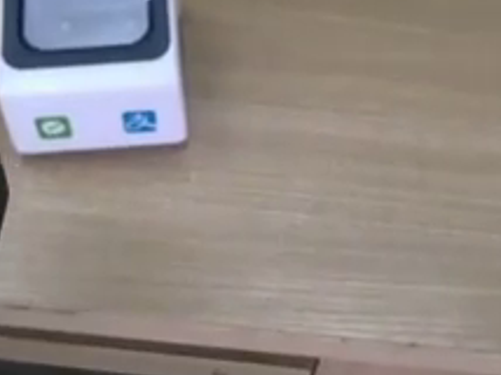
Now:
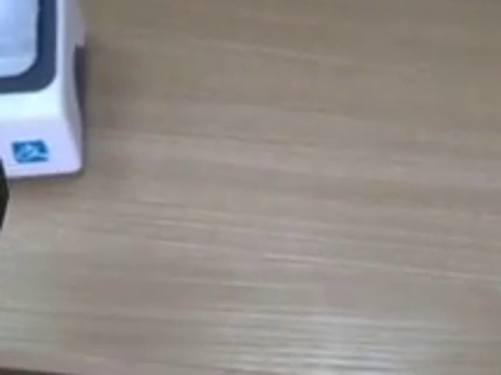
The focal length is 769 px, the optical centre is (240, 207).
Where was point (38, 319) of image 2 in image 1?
[152, 287]
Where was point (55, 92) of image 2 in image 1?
[169, 61]
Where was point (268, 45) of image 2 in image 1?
[359, 17]
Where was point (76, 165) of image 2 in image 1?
[182, 135]
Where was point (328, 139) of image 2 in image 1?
[425, 111]
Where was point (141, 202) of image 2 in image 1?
[246, 172]
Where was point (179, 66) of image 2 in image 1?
[273, 38]
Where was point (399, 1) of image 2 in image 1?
out of view
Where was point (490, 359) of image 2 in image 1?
out of view
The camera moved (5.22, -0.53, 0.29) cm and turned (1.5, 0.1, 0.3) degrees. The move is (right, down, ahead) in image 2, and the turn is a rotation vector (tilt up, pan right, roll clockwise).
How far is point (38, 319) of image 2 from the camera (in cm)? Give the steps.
Match in image 1: (152, 287)
Lens distortion: small
With the camera's turn undone = (152, 287) rotated by (-1.5, -0.1, -0.3) degrees = (151, 308)
Shift in x = 151 - 38 = 113 px
Pixels from centre = 151 - 240 = -89 px
Depth = (focal length * move right - pixels from centre * move ahead) / shift = (769 * 5.22 - (-89) * 0.29) / 113 = (4014.18 - (-25.81)) / 113 = 4039.99 / 113 = 35.8 cm
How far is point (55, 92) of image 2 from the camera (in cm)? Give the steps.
Match in image 1: (169, 61)
Lens distortion: small
With the camera's turn undone = (169, 61) rotated by (-1.5, -0.1, -0.3) degrees = (167, 82)
Shift in x = 167 - 55 = 112 px
Pixels from centre = 167 - 240 = -73 px
Depth = (focal length * move right - pixels from centre * move ahead) / shift = (769 * 5.22 - (-73) * 0.29) / 112 = (4014.18 - (-21.17)) / 112 = 4035.35 / 112 = 36.0 cm
